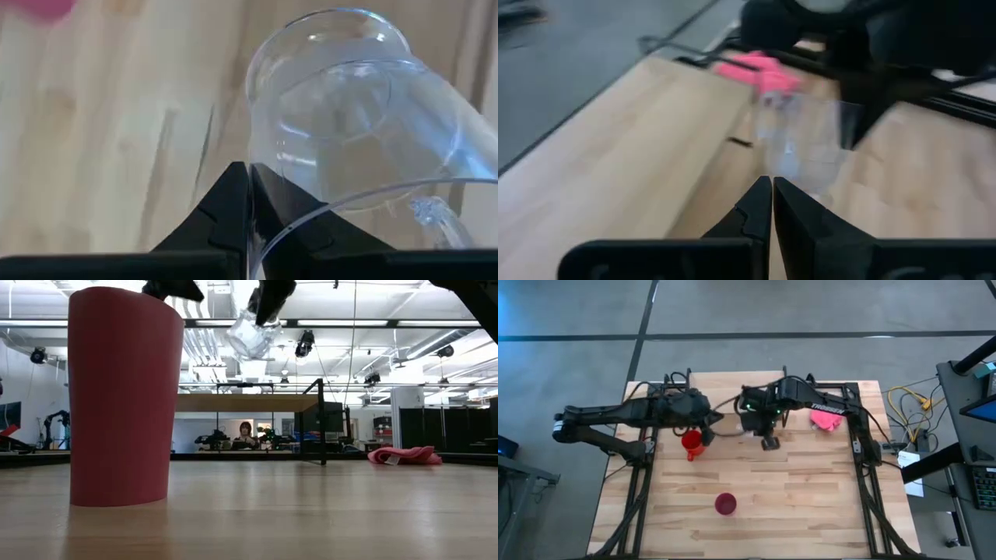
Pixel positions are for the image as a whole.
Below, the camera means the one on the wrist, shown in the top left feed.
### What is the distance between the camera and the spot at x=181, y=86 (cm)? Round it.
about 34 centimeters

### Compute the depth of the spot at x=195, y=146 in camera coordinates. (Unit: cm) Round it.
about 34 centimeters

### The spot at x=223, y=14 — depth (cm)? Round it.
about 34 centimeters

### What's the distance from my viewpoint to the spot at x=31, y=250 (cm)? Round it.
about 34 centimeters

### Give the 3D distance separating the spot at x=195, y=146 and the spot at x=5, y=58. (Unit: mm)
about 210 millimeters

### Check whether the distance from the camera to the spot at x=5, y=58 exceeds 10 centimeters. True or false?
true

